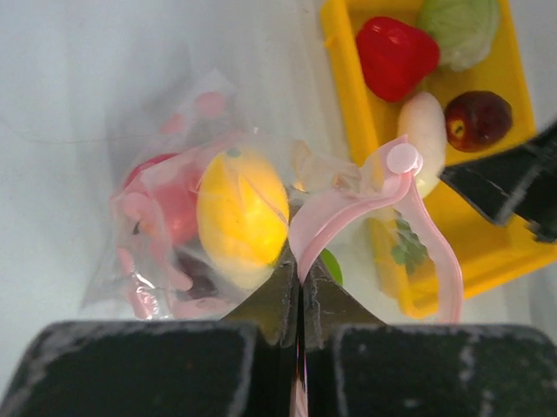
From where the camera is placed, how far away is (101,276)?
1.135 feet

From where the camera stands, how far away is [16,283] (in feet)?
1.072

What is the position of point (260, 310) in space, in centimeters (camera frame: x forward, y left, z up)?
(8.6, 0.4, -2.3)

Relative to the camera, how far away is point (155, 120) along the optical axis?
1.207 feet

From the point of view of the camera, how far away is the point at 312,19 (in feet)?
1.402

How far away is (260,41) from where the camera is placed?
0.406 metres

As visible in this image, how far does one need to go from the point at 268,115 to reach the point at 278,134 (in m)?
0.023

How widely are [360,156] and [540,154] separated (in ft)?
0.581

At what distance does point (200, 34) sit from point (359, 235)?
0.898 feet

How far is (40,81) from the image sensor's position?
1.120 feet

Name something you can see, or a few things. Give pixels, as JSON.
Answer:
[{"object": "zip-top bag", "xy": [171, 174]}]

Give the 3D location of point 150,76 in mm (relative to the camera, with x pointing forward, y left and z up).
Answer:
(369, 123, 128)

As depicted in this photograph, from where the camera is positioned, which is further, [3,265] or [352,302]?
[3,265]

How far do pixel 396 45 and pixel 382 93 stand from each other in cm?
5.5

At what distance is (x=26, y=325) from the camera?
12.87 inches

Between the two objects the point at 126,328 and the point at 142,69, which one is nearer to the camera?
the point at 126,328

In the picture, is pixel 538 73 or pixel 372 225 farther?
pixel 538 73

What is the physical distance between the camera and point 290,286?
0.104 metres
